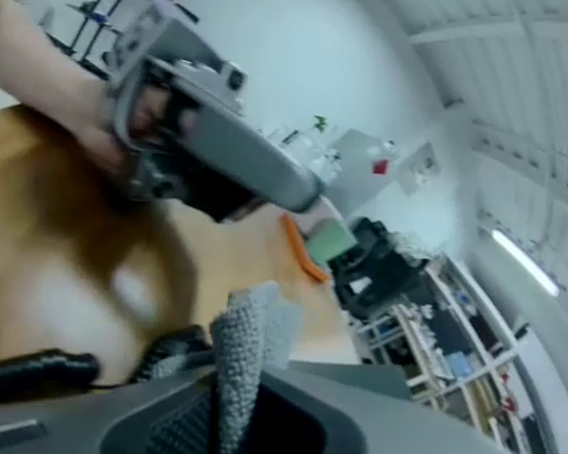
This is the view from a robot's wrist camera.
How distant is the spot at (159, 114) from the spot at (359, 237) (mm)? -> 2908 mm
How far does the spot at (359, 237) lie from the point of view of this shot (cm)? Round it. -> 282 cm
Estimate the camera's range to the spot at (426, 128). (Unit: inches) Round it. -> 99 in
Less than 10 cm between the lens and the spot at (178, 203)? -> No
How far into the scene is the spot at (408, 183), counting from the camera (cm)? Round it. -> 282 cm
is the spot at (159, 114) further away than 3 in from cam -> Yes
